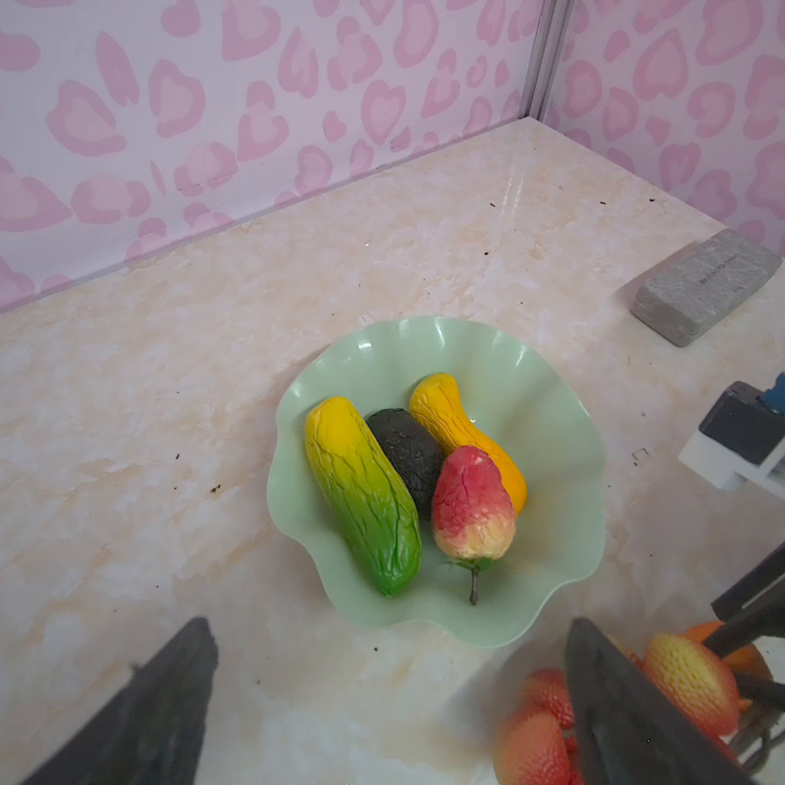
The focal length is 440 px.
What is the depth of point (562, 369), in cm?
41.5
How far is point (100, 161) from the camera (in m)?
0.45
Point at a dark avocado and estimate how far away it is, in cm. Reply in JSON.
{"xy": [412, 451], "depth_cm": 30.7}
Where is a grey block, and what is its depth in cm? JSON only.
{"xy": [709, 282], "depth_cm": 43.6}
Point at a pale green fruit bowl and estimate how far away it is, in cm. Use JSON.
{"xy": [521, 404], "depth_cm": 34.9}
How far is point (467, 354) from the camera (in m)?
0.36
